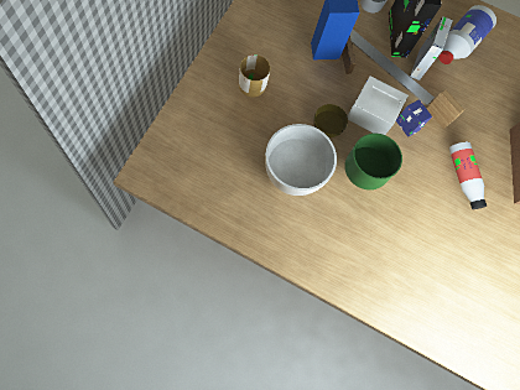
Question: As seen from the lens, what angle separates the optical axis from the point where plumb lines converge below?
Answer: 18 deg.

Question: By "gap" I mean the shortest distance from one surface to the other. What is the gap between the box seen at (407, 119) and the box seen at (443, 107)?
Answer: 4.7 cm.

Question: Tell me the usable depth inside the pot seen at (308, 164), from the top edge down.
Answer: 5.7 cm.

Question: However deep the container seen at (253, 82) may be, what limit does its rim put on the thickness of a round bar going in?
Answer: 6.4 cm.

